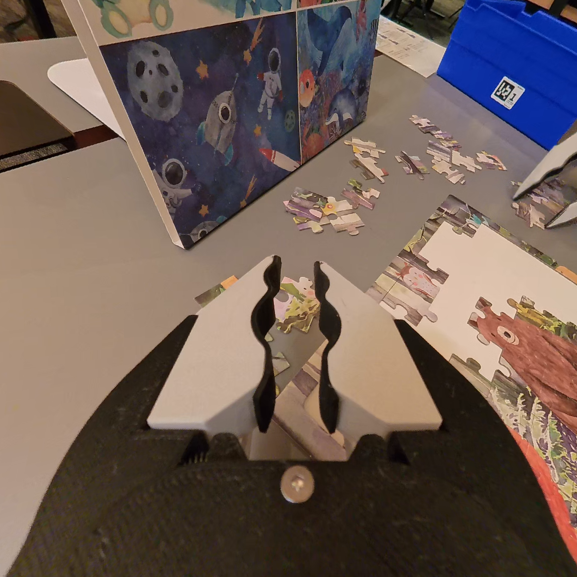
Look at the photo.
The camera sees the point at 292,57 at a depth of twenty-two centimetres.
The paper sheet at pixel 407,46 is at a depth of fifty-six centimetres.
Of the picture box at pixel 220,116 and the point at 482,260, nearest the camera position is the picture box at pixel 220,116.
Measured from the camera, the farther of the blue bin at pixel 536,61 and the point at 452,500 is the blue bin at pixel 536,61.
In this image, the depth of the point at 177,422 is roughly six centimetres.
